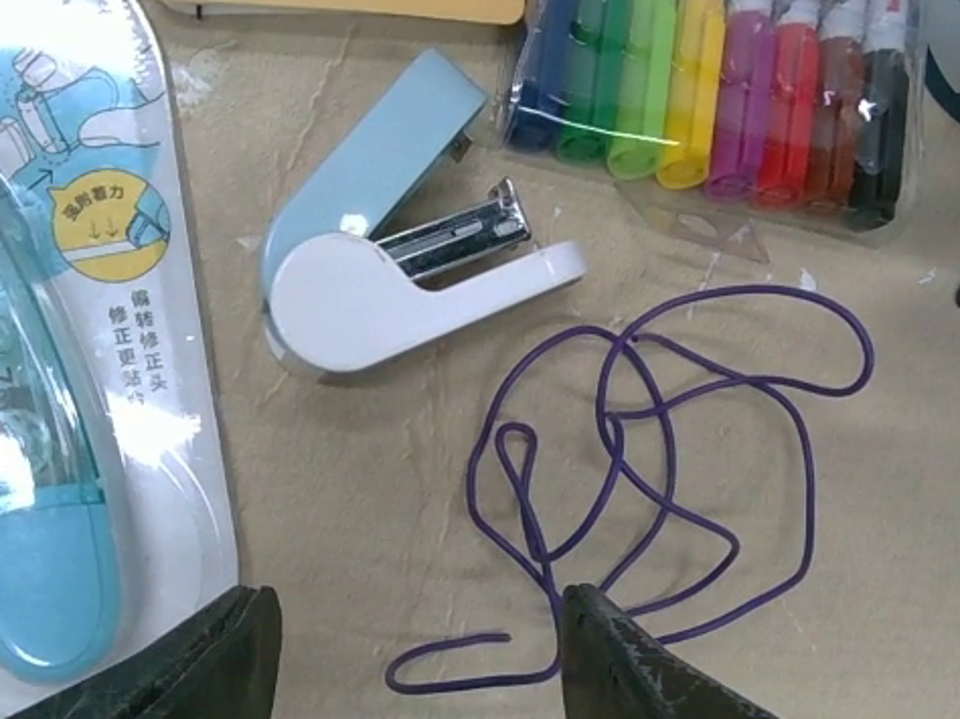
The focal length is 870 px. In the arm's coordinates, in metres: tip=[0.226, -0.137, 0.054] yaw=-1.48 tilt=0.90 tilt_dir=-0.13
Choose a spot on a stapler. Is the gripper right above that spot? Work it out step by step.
Stapler: at (351, 308)
Going straight down, the gripper lands at: (372, 579)
Offset right in the image ≈ -0.010 m
Offset up in the image ≈ 0.052 m
Image right, in the arm's axes = (cos(yaw), sin(yaw)) = (cos(-1.48), sin(-1.48)) = (0.091, -0.996)
Image up, in the arm's axes = (-sin(yaw), cos(yaw)) = (0.996, 0.091)
Move = offset right × image right + offset up × image up = -0.010 × (0.091, -0.996) + 0.052 × (0.996, 0.091) = (0.051, 0.015) m
Target = tip + move = (0.226, -0.137) + (0.051, 0.015) = (0.277, -0.122) m
Length of the move = √(0.051² + 0.015²) = 0.053 m
Lined up (within 0.02 m)? 0.053 ≥ 0.02, so no
